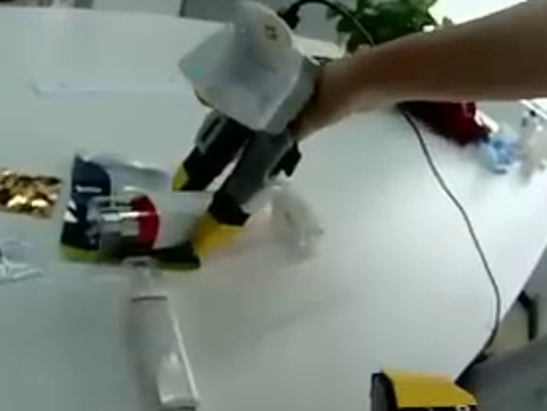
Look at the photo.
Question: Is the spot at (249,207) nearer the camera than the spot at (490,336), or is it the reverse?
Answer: The spot at (249,207) is closer to the camera.

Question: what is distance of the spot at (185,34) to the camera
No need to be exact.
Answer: Somewhere near 40 inches.

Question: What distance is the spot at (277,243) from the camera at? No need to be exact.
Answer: It's roughly 16 inches from the lens.

